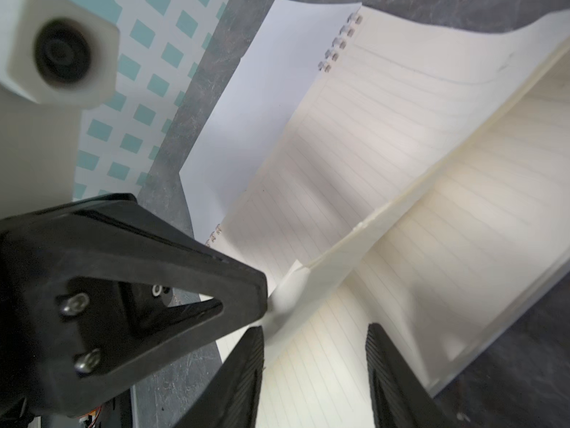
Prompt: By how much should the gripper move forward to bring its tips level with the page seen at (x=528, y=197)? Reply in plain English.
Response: 1.3 in forward.

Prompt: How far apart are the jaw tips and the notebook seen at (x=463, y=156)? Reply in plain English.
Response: 4.3 in from the fingertips.

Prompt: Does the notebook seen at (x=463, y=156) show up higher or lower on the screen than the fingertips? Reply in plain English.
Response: In the picture, the notebook seen at (x=463, y=156) appears higher than the fingertips.

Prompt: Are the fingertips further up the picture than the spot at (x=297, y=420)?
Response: Yes.

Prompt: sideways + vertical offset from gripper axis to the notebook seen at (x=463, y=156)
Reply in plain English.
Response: You'd move 2.9 in right and 2.2 in up.

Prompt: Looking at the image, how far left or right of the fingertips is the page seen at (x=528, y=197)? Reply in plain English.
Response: It comes to 3.5 in right.

